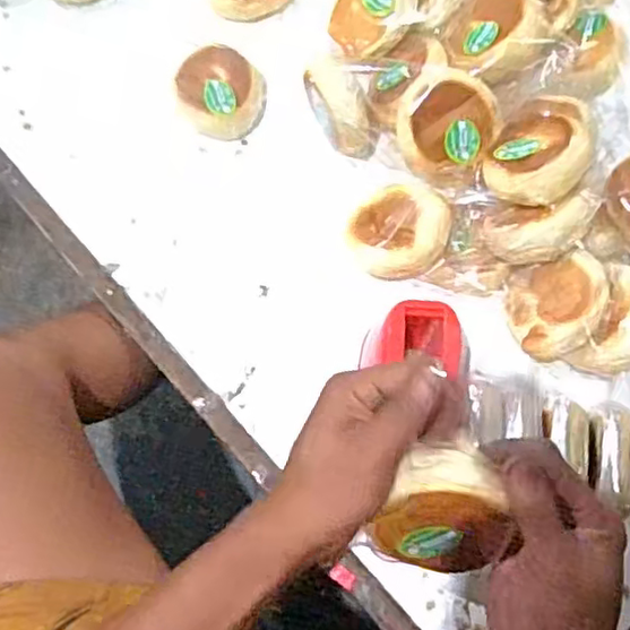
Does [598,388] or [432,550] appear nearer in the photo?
[432,550]

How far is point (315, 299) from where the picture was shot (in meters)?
0.66

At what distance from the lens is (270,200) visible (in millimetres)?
686

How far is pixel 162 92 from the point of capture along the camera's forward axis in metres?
0.71

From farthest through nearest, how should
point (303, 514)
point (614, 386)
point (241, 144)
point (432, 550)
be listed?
point (241, 144) → point (614, 386) → point (432, 550) → point (303, 514)

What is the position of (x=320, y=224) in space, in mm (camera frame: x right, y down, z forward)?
(5, -89, 675)

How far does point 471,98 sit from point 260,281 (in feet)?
0.82

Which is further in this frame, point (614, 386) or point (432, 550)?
point (614, 386)

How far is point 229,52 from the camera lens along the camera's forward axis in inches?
26.74

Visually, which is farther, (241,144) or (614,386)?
(241,144)

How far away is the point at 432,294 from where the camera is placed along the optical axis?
650 millimetres

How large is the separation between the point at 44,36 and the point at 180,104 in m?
0.17

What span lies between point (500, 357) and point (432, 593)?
20.7 cm

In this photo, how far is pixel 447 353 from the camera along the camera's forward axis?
0.56 meters

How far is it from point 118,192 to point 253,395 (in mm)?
240

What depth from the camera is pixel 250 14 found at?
2.387 feet

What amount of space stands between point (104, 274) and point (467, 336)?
1.109ft

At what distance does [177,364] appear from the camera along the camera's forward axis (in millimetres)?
629

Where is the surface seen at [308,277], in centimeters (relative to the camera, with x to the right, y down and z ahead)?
(-0.7, -3.7, 66.1)

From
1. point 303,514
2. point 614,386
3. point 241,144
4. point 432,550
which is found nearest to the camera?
point 303,514

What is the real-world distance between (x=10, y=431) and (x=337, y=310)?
295 millimetres

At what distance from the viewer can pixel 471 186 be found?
0.63 metres

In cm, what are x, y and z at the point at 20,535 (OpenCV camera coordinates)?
(-21.2, 15.8, 50.6)
